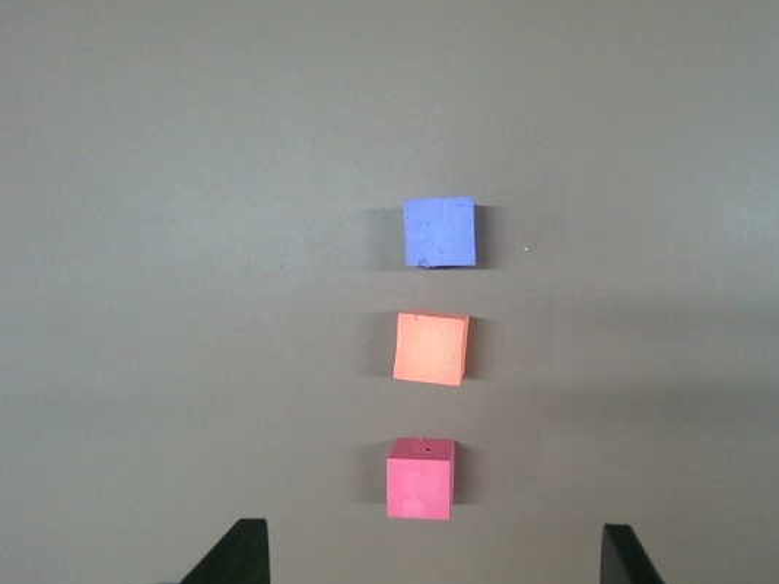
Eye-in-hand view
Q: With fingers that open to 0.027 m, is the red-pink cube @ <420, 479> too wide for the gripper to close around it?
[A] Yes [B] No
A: A
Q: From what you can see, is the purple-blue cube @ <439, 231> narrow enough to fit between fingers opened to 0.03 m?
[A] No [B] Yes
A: A
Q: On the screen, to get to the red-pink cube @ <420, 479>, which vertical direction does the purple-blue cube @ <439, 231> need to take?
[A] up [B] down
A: B
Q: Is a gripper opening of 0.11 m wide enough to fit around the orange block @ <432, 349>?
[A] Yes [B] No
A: A
